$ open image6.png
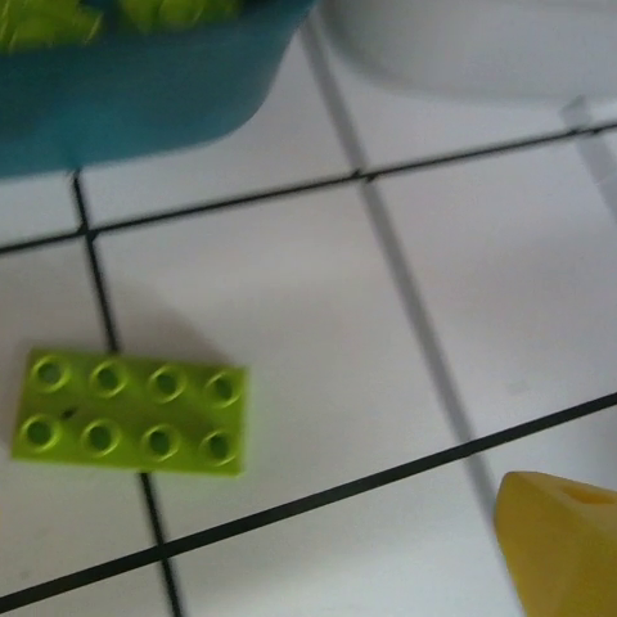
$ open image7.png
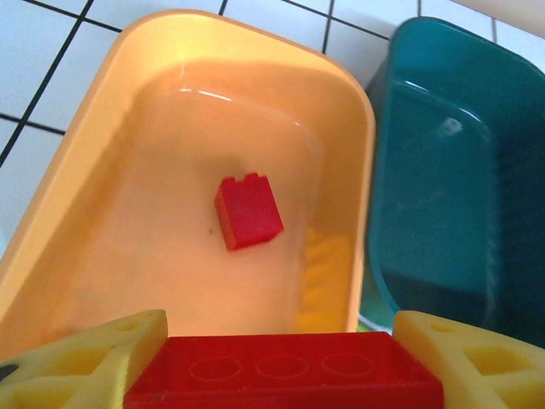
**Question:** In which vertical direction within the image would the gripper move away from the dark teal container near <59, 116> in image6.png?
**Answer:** Down.

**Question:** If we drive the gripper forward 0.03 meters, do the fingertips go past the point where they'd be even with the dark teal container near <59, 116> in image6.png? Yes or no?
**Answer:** No.

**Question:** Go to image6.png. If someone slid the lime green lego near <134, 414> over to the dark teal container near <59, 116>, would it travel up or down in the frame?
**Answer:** Up.

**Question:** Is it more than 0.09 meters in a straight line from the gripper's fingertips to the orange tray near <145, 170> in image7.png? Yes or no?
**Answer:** Yes.

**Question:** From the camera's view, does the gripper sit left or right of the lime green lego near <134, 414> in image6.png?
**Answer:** Right.

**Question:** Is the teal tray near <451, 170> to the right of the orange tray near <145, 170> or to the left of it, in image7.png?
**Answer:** Right.

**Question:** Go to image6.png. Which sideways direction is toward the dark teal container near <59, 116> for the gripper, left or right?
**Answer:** Left.

